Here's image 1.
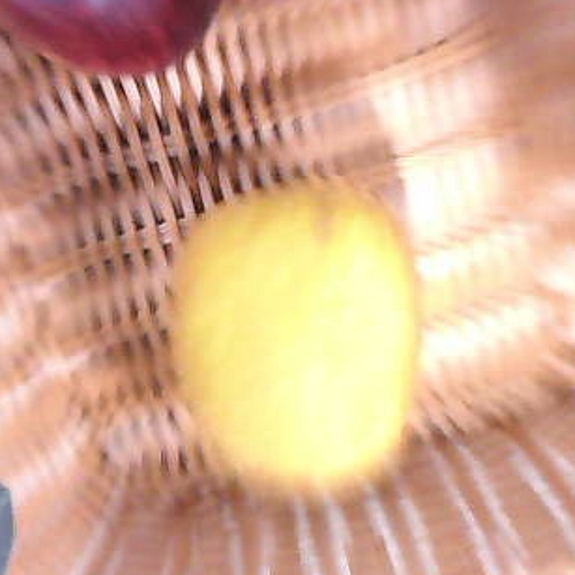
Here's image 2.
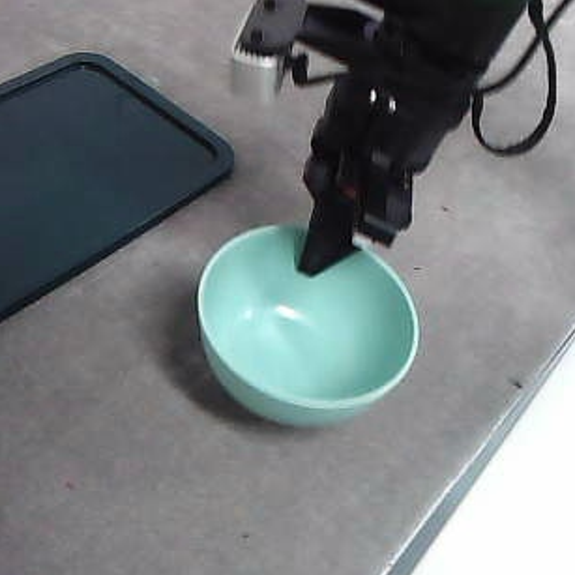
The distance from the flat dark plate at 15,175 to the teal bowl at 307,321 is 9 inches.
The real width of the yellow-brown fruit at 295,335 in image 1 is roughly 2 inches.
